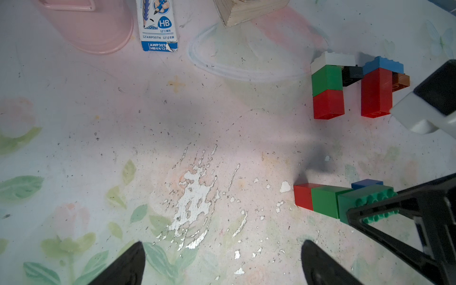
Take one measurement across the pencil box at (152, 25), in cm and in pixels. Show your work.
Actual span ≈ 4.7 cm
Edge pixels: (138, 27), (174, 23)
Span in pixels = √((174 − 138)² + (27 − 23)²) = 36 px
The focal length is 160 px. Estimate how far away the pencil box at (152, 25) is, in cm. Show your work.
Depth = focal length × actual span ÷ span in pixels = 160 × 4.7 ÷ 36 = 20.9 cm
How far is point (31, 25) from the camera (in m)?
0.199
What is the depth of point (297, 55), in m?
0.289
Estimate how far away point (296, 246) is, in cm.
26.7
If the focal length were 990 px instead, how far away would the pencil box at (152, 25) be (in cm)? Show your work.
Depth = focal length × actual span ÷ span in pixels = 990 × 4.7 ÷ 36 = 129.2 cm
